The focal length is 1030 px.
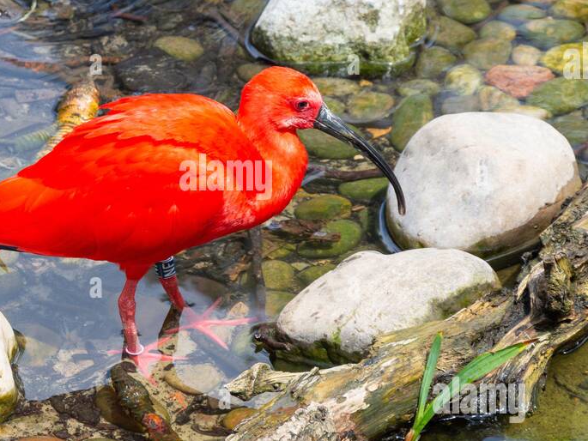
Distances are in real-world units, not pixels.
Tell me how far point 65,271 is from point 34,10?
1.96 metres

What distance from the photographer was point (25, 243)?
149 inches

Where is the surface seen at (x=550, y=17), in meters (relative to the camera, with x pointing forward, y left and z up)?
(5.71, -1.39, 1.11)

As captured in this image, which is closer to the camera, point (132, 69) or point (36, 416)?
point (36, 416)

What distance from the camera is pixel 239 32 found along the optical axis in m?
5.62

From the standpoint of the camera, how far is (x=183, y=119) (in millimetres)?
3755

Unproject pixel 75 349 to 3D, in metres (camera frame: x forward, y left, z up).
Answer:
(4.05, 0.87, -0.51)

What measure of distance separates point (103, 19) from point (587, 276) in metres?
3.13

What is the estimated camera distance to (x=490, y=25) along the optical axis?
5.70 metres

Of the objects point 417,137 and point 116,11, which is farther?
point 116,11

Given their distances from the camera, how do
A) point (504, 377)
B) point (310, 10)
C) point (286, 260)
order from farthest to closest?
1. point (310, 10)
2. point (286, 260)
3. point (504, 377)

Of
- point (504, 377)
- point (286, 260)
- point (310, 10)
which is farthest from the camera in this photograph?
point (310, 10)

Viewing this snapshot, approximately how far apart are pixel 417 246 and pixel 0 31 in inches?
106

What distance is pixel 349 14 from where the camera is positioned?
532cm

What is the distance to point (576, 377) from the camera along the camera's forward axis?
12.2 feet

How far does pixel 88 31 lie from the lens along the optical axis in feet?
18.3

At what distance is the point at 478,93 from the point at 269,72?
1592 millimetres

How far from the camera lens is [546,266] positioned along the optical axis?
3.50m

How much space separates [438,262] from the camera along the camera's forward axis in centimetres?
395

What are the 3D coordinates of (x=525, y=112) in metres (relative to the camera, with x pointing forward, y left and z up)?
(5.09, -1.12, 0.52)

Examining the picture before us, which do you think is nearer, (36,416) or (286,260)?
(36,416)

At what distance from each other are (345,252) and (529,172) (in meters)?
0.83

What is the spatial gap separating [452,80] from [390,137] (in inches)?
22.2
